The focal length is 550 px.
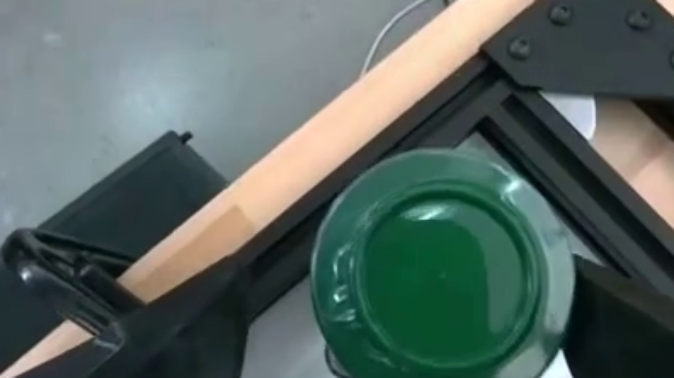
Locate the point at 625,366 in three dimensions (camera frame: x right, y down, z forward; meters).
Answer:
(0.043, 0.027, 0.080)

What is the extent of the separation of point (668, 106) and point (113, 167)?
42.27 inches

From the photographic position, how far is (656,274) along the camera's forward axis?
0.596 ft

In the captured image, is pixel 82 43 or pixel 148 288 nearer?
pixel 148 288

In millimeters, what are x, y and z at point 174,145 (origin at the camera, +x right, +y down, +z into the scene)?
(-169, -45, 586)

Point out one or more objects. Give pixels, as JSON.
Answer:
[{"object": "pale cable", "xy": [407, 11]}]

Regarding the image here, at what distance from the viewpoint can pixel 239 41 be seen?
1156mm

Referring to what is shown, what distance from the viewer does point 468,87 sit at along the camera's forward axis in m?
0.199

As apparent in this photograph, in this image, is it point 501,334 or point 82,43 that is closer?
point 501,334

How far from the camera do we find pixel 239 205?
20.9 centimetres

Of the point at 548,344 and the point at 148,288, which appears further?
the point at 148,288

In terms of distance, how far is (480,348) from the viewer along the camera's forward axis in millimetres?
93

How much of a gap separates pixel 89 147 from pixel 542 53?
1089mm

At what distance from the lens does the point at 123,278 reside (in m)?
0.202

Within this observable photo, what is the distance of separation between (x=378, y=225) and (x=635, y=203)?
125mm

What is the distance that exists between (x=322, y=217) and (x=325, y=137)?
0.107 feet

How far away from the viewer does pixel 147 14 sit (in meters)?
1.182

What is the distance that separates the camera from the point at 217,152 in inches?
43.48
